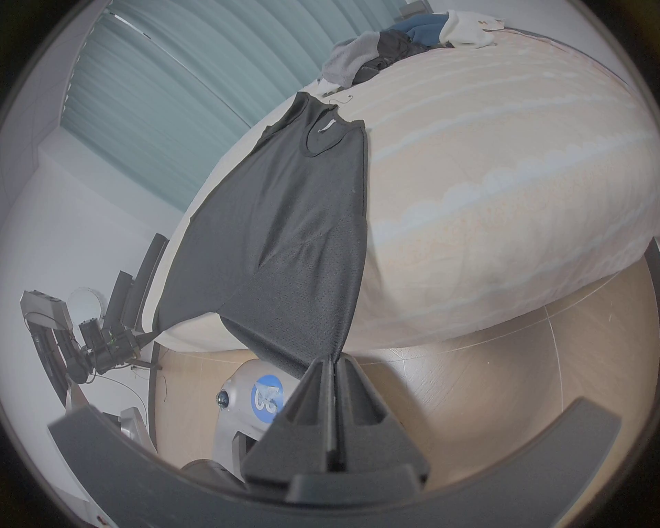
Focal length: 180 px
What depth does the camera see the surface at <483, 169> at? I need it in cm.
Approximately 8.2 centimeters.
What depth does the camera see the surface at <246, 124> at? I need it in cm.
Approximately 127.9 centimeters.
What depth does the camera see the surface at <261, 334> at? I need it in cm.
Approximately 13.5 centimeters.
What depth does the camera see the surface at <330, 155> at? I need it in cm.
Approximately 17.7 centimeters.
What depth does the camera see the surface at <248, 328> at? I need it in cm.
Approximately 14.6 centimeters.
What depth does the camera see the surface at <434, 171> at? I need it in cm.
Approximately 10.2 centimeters.
